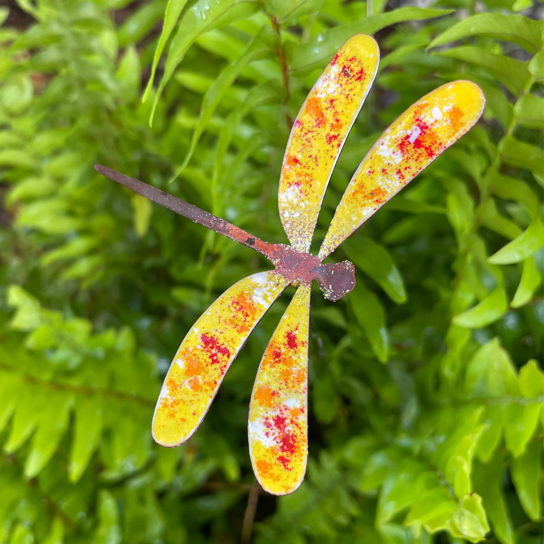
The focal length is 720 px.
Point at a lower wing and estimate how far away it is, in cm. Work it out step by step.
Pixel: (282, 403)
Endpoints: (272, 492), (301, 285)
Span in the image = sqrt((301 - 272)**2 + (492 - 285)**2) = 209 px
True span ~ 5.6 cm
Depth = focal length * true span / span in the image = 720 * 5.6 / 209 = 19.3 cm
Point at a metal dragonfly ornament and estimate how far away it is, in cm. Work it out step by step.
Pixel: (294, 259)
Endpoints: (174, 445), (376, 44)
Span in the image = sqrt((376 - 174)**2 + (445 - 44)**2) = 449 px
True span ~ 12.2 cm
Depth = focal length * true span / span in the image = 720 * 12.2 / 449 = 19.6 cm
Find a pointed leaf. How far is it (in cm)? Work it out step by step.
Pixel: (343, 33)
Endpoints: (287, 61), (445, 10)
Span in the image = sqrt((445 - 287)**2 + (61 - 10)**2) = 166 px
True span ~ 5.8 cm
Depth = focal length * true span / span in the image = 720 * 5.8 / 166 = 25.2 cm
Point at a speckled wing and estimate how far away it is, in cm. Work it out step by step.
Pixel: (323, 135)
Endpoints: (288, 236), (361, 34)
Span in the image = sqrt((361 - 288)**2 + (236 - 34)**2) = 215 px
True span ~ 6.0 cm
Depth = focal length * true span / span in the image = 720 * 6.0 / 215 = 20.1 cm
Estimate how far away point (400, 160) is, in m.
0.195
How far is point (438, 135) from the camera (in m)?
0.194
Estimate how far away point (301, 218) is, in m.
0.200
